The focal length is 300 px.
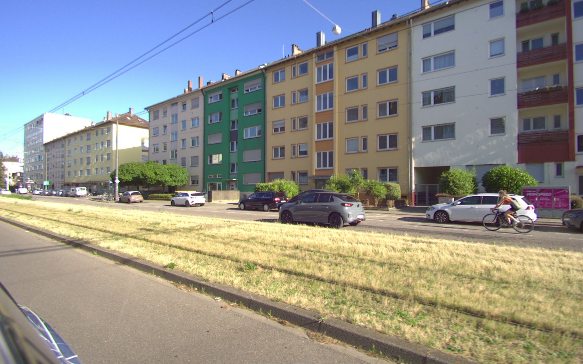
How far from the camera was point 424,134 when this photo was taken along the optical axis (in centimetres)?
2491

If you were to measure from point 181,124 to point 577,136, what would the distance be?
147 ft

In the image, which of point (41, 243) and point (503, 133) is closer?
point (41, 243)

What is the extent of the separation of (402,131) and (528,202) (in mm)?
14958

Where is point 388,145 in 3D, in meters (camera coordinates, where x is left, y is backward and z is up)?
(-8.86, -26.50, 3.03)

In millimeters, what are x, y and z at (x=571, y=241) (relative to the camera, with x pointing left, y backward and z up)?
(-8663, -9231, -1794)

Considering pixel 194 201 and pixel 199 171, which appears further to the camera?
pixel 199 171

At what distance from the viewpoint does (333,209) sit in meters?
12.0

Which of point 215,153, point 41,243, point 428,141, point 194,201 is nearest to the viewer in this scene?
point 41,243

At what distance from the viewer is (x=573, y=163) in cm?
1894

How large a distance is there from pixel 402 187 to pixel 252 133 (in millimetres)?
21632

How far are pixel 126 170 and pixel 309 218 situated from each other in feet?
132

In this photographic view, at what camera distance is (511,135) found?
2091 centimetres

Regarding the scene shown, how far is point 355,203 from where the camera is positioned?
456 inches

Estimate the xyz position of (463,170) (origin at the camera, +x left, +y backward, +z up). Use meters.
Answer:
(-13.24, -22.72, 0.73)

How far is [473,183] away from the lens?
20037mm

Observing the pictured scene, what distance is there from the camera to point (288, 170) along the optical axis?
109ft

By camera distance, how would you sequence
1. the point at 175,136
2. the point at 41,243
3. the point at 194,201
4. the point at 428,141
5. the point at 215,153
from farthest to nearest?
the point at 175,136 → the point at 215,153 → the point at 194,201 → the point at 428,141 → the point at 41,243

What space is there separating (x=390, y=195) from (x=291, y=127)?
13.8 metres

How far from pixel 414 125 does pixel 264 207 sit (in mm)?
14001

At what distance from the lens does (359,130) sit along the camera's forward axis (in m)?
28.1

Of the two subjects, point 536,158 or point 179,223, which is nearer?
point 179,223

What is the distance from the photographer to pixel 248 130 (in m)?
37.7
